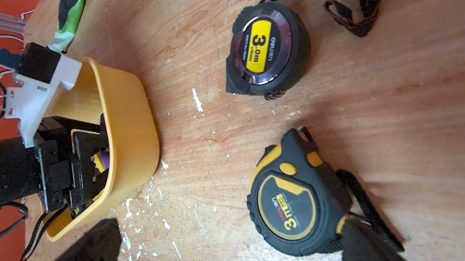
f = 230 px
Which way, and how far, should the hand shift sideways to be centered on the black tape measure @ (300, 201)?

3.9cm to the right

Find the depth of the black tape measure @ (300, 201).

approx. 13.8cm

